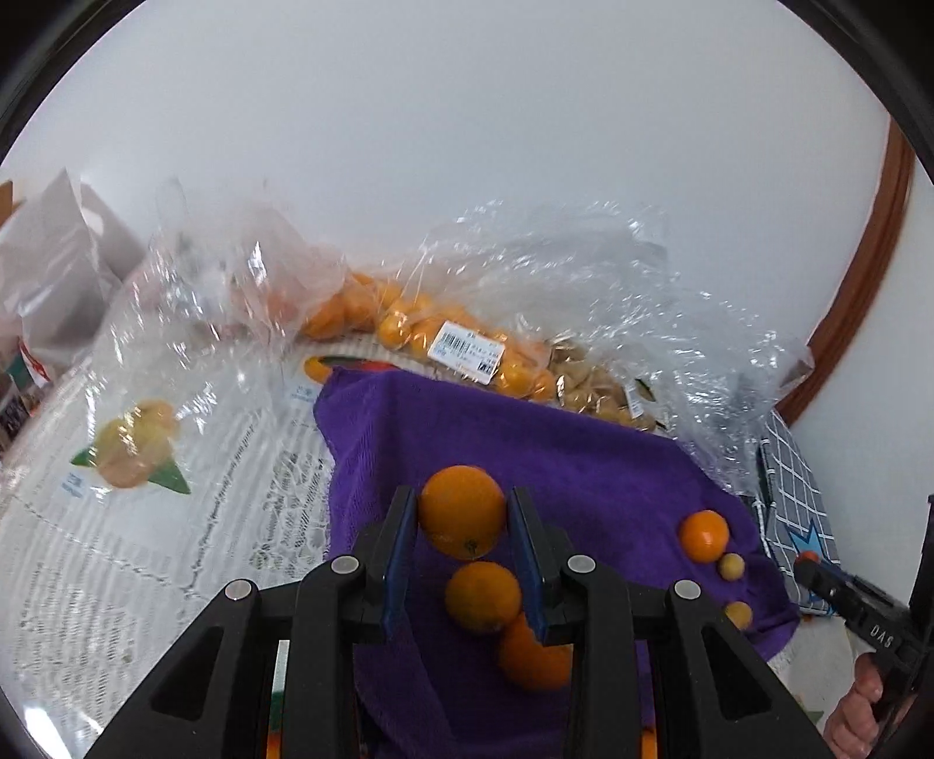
Input: how far is it the large orange seen at 462,504 to the purple towel seen at 620,488
(A) 9.6 cm
(B) 20.1 cm
(C) 42.1 cm
(D) 4.6 cm
Output: B
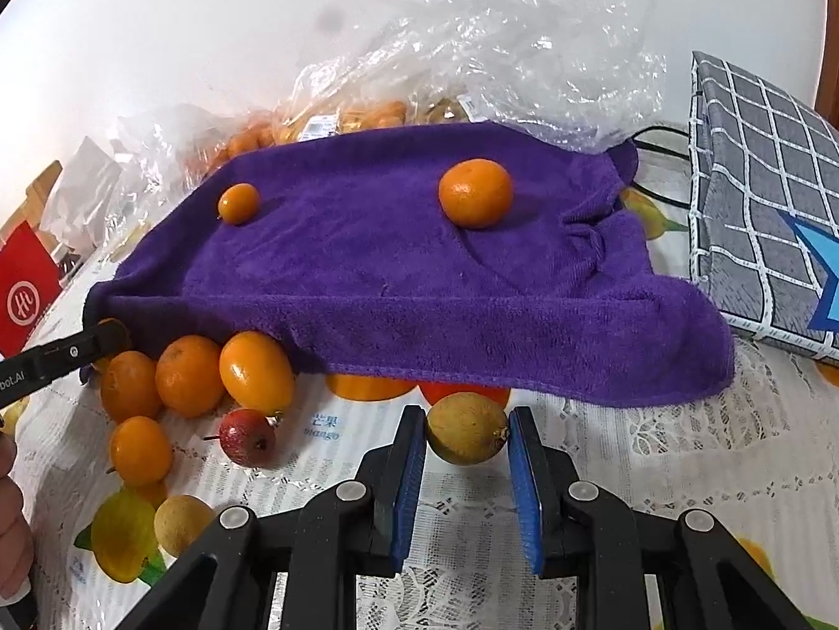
Input: how far is it the purple towel seen at 349,264 to the smaller orange seen at 475,191
(A) 8.1 cm
(B) 17.5 cm
Output: A
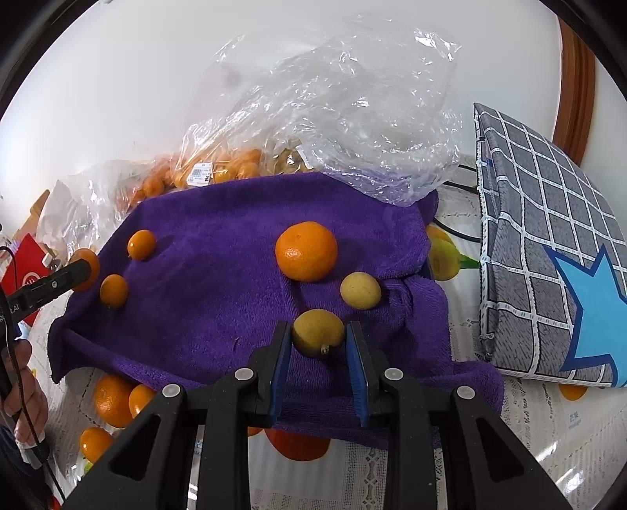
Input: how far is it the towel seen at 210,298 to the small yellow-brown round fruit seen at 360,291
(A) 11.4 cm
(B) 5.4 cm
Output: A
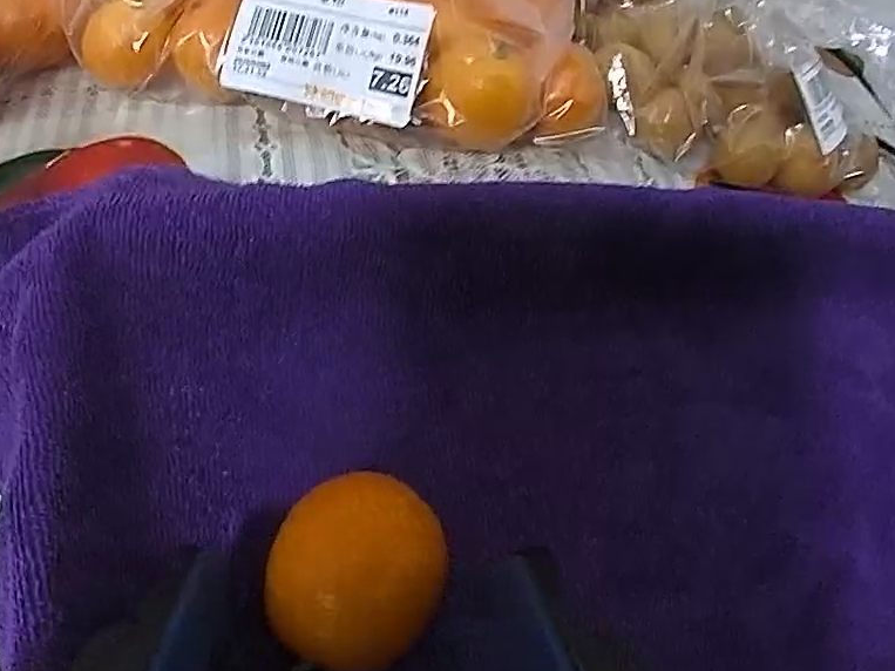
Input: how far is it the purple towel seen at 733,405 to the white barcode label seen at 316,45
(A) 7.2 cm
(B) 32.0 cm
(C) 3.4 cm
(D) 15.2 cm
Output: D
